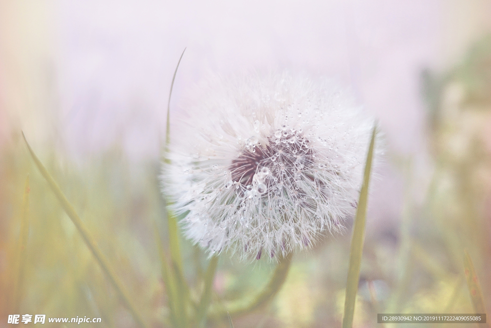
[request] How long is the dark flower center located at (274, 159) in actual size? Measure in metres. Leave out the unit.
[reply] 0.016
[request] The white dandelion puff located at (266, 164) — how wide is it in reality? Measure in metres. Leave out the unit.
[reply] 0.043
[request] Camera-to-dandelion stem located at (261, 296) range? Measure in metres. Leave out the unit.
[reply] 0.071
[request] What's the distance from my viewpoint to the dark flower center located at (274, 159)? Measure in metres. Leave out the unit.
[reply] 0.061
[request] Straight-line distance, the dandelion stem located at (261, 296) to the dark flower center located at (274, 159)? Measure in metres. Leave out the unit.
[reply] 0.032
